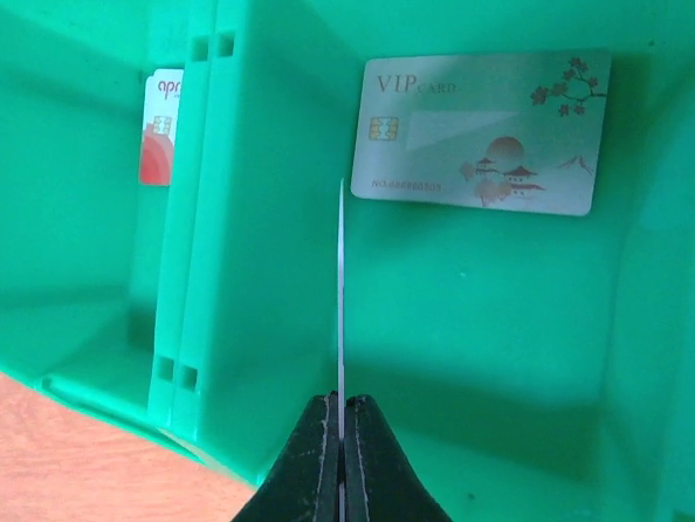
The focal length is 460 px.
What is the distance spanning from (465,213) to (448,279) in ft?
0.082

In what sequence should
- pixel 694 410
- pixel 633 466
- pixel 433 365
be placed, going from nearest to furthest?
pixel 694 410 < pixel 633 466 < pixel 433 365

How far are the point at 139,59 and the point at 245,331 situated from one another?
0.157 metres

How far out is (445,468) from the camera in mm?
164

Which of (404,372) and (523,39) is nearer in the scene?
(523,39)

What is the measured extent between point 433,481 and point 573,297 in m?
0.078

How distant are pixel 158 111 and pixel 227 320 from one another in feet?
0.473

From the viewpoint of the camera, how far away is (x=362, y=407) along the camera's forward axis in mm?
84

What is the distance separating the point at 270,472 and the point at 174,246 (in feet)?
0.259

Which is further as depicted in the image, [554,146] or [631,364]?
[554,146]

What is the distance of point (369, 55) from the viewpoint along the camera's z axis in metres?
0.175

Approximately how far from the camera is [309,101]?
147mm

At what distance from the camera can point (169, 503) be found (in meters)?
0.234

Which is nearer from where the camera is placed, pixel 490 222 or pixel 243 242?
pixel 243 242

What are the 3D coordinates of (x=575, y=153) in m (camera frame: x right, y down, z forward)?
(0.075, -0.035, 0.152)

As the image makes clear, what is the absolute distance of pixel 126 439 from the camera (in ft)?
0.805

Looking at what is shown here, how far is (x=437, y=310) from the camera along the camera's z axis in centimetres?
17.4

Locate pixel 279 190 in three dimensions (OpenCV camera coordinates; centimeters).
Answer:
(-2.1, -2.1, 13.9)

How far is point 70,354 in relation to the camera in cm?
21.4

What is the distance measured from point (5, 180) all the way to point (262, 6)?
0.134 metres

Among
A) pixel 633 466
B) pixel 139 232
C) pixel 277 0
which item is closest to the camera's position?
pixel 633 466

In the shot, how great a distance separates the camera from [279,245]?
14.4 centimetres

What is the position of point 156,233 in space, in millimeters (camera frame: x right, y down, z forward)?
(-97, -14, 229)
